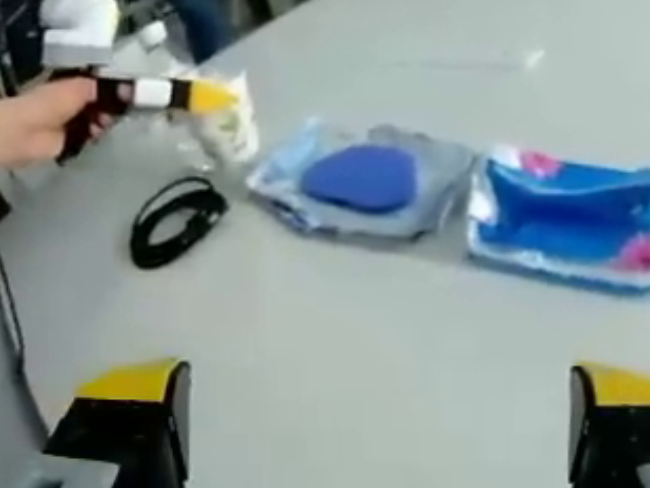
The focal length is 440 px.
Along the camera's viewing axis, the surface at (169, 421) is 8.9 centimetres out.
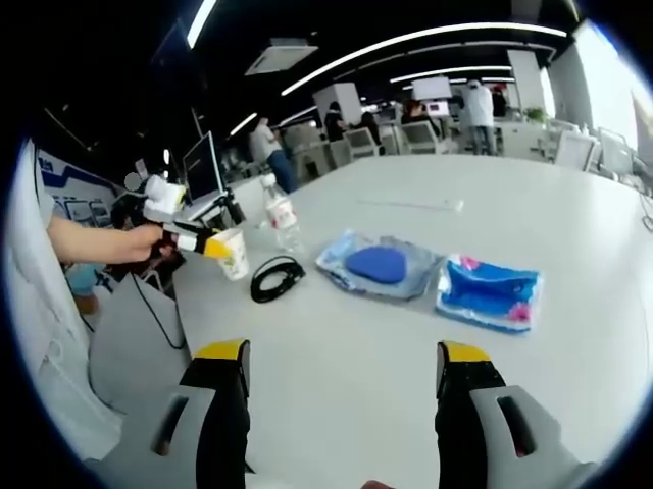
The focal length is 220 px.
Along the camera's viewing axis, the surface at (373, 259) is 35.3 centimetres out.
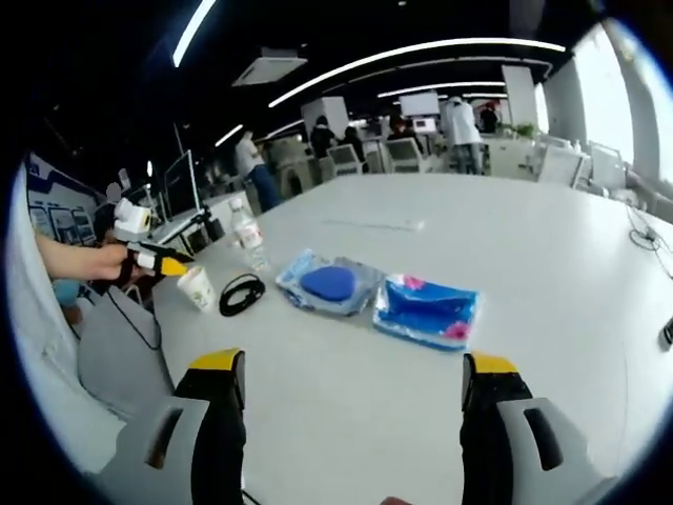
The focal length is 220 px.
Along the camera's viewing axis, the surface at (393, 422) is 17.4 centimetres out.
